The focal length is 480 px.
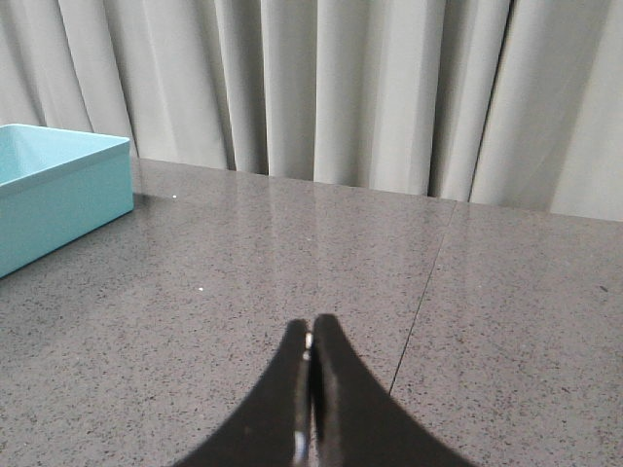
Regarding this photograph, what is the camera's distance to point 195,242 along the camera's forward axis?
1.943 ft

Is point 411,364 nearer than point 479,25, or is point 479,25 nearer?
point 411,364

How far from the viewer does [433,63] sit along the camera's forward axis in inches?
25.54

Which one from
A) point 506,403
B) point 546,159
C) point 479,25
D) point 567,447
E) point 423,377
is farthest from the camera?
point 546,159

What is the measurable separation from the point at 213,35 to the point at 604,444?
2.403 ft

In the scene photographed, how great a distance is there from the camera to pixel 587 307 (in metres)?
0.464

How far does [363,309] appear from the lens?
18.26 inches

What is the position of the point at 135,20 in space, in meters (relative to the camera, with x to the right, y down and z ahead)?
(-0.292, -0.340, 0.816)

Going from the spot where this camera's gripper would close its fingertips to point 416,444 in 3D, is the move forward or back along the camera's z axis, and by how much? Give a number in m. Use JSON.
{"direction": "back", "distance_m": 0.052}

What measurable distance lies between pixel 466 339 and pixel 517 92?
14.35 inches

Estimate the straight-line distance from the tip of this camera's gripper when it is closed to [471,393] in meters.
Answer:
0.294

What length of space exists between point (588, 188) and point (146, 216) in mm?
613

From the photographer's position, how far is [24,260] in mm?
538

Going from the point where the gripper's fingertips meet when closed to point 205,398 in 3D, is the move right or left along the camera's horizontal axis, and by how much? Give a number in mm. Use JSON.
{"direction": "left", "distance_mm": 80}

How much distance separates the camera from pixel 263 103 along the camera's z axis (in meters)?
0.819

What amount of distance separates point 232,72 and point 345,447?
76.9 cm

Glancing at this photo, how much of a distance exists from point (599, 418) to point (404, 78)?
47.6 centimetres

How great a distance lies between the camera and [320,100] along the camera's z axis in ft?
2.420

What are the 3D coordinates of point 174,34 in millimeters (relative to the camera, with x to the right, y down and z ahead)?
(-214, -301, 774)

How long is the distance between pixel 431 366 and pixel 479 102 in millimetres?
401

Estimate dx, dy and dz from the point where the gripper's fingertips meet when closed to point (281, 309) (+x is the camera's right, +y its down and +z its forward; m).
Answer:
(-0.029, 0.053, 0.348)

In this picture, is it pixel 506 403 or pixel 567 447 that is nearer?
pixel 567 447

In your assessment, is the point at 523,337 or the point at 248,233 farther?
the point at 248,233

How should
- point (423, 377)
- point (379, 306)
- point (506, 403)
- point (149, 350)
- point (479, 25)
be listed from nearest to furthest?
1. point (506, 403)
2. point (423, 377)
3. point (149, 350)
4. point (379, 306)
5. point (479, 25)

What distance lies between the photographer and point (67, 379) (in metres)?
0.382

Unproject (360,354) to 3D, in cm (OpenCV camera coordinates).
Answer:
(4.4, 11.2, 40.6)

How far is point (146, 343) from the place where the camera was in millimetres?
421
